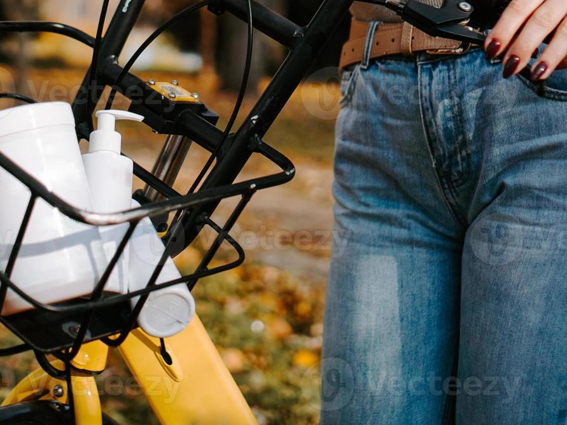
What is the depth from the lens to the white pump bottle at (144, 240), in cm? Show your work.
Edges: (97, 111), (162, 337)
Real size parallel to the image plane ≈ 19.1 cm
Apparent size = sqrt((162 - 97)^2 + (337 - 111)^2) = 235 px
Focal length ≈ 2860 px
Depth = focal length * real size / apparent size = 2860 * 19.1 / 235 = 232.5 cm
